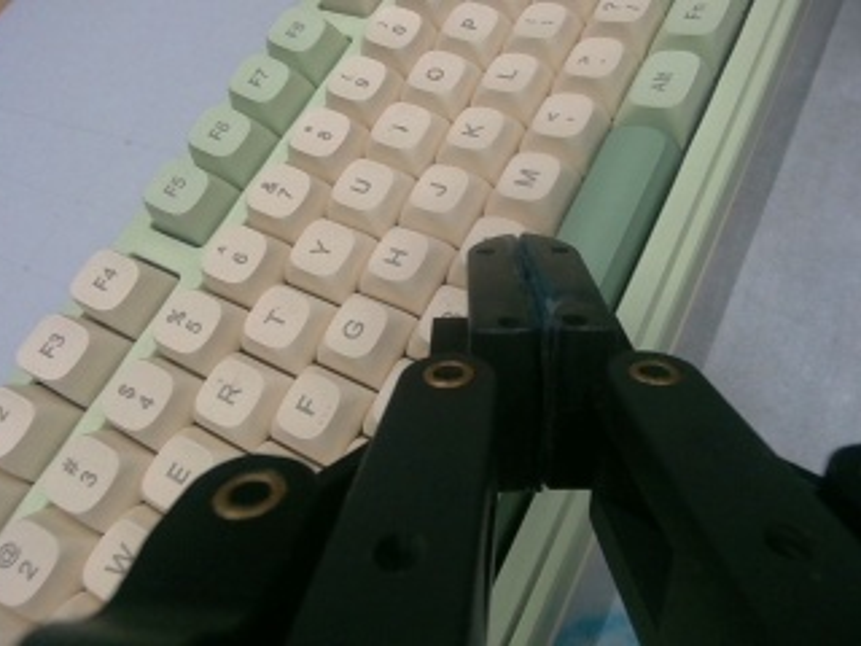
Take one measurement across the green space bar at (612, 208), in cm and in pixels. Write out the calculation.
Physical size ≈ 1.7 cm
Edges: (580, 194), (649, 225)
Apparent size = √((649 - 580)² + (225 - 194)²) = 76 px
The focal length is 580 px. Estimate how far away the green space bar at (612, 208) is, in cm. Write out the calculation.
Distance = focal length × physical size / apparent size = 580 × 1.7 / 76 = 13.0 cm
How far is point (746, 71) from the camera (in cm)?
14.1
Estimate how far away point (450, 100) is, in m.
0.149
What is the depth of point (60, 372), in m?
0.131
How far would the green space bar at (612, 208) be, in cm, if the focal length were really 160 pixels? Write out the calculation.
Distance = focal length × physical size / apparent size = 160 × 1.7 / 76 = 3.6 cm
